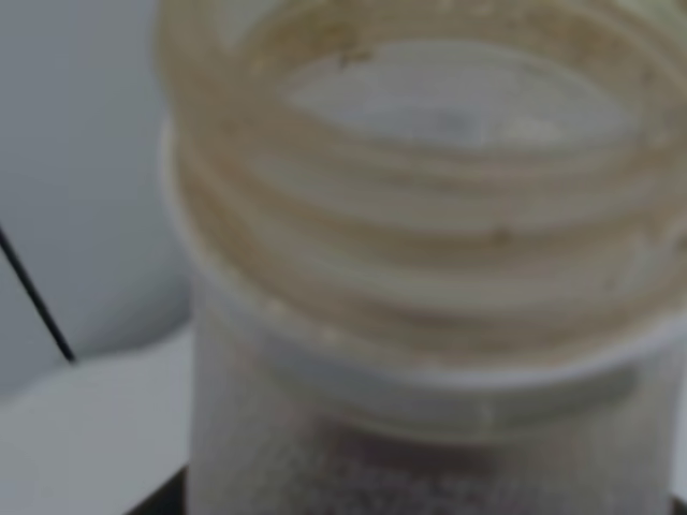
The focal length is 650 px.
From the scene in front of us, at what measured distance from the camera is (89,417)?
0.263 metres

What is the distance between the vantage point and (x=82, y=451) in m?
0.254

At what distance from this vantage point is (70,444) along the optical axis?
255 millimetres

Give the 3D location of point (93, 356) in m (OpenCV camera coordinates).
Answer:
(-0.107, 0.044, 0.283)

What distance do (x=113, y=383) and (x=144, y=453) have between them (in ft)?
0.119

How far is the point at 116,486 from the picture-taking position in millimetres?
245

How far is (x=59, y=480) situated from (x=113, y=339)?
0.209 ft

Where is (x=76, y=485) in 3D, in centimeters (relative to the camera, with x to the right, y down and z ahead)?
(-9.9, 8.6, 24.5)

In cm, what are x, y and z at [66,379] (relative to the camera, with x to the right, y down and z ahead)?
(-11.5, 5.2, 27.5)

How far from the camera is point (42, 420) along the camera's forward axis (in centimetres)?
26.2

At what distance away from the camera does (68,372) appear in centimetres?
27.7

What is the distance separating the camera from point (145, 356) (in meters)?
0.284

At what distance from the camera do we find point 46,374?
276 mm

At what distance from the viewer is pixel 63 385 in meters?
0.273
